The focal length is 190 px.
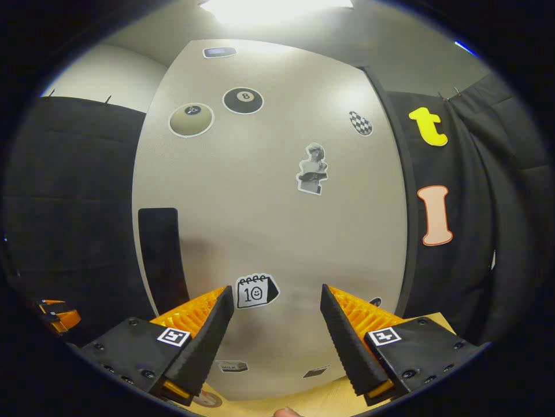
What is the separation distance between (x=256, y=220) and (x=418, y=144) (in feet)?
2.762

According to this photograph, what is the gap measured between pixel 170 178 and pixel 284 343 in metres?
0.238

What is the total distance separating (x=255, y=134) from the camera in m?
0.170

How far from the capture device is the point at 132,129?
0.399ft

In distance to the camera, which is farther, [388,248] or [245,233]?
[388,248]

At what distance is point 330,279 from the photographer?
0.191 m

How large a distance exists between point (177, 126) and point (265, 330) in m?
0.252

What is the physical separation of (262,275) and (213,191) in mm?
98

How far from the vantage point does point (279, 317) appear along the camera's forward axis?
0.165 meters

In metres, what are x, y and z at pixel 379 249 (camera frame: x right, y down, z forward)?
(0.142, 0.064, 0.222)

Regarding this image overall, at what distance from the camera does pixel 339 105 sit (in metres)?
0.215

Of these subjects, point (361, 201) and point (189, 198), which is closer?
point (189, 198)

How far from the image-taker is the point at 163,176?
0.135 metres

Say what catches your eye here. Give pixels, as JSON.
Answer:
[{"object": "black handle", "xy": [159, 255]}]

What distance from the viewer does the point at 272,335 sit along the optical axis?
160mm

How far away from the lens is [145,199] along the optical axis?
12.8 cm

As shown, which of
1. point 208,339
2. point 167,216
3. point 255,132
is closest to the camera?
point 208,339

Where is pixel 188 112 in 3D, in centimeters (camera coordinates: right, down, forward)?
(-8.8, -10.9, 14.5)
